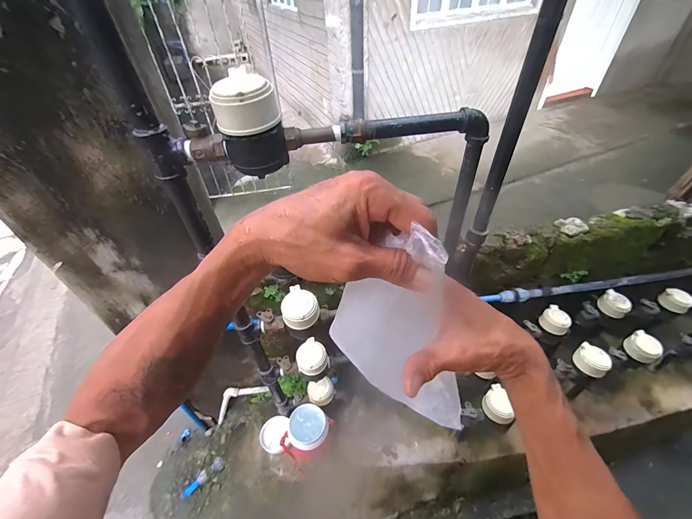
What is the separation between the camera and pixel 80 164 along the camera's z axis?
0.547 meters

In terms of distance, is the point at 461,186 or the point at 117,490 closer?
the point at 461,186

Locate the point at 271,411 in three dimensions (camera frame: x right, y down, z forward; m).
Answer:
(-0.273, 0.554, 1.137)

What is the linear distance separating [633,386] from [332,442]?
46.91 inches

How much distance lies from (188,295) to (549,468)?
0.319 meters

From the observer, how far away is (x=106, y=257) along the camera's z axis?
2.222ft

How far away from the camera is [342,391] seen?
3.765 ft

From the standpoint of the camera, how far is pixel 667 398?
1221mm

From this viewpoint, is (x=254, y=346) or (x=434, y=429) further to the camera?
(x=434, y=429)

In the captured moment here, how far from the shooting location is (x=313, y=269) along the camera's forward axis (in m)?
0.196

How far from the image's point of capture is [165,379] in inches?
9.58

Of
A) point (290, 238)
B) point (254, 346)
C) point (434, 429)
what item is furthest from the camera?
point (434, 429)

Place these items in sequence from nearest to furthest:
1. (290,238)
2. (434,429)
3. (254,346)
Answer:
(290,238), (254,346), (434,429)

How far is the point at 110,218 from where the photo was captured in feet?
2.057

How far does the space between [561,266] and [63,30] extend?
1331 mm

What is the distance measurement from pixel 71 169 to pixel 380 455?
116.5cm

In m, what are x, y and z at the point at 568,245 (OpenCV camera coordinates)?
(0.691, -0.044, 0.969)

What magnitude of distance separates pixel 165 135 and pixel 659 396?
1821 millimetres

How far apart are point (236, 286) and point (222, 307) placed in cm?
2.3

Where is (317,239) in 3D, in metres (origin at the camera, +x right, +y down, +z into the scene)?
(-0.017, -0.012, 0.189)

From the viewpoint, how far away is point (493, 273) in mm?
1027

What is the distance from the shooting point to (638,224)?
982 mm

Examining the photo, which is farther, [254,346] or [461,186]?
[254,346]
